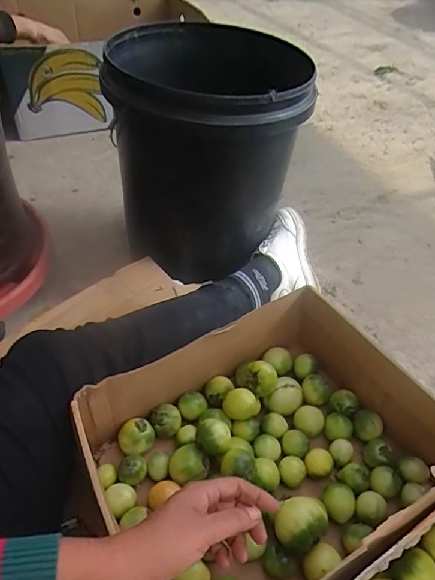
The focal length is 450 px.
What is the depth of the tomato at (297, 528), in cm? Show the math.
Opposite edges: (301, 496), (301, 553)
Physical span ≈ 5.6 cm
Span in pixels = 553 − 496 = 57 px
Depth = focal length × physical span ÷ span in pixels = 450 × 5.6 ÷ 57 = 44.2 cm
